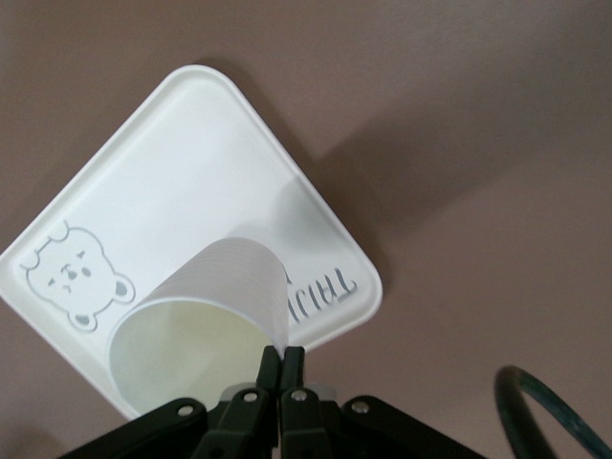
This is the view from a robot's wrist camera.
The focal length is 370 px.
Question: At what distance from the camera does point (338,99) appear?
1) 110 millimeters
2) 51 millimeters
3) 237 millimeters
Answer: 3

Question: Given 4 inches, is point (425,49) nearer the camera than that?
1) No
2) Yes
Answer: 1

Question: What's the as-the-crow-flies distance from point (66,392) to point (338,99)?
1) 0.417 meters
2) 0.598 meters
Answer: 1

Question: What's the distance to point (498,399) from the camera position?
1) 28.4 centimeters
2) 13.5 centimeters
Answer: 2

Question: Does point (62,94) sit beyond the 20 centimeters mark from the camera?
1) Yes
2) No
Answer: 1

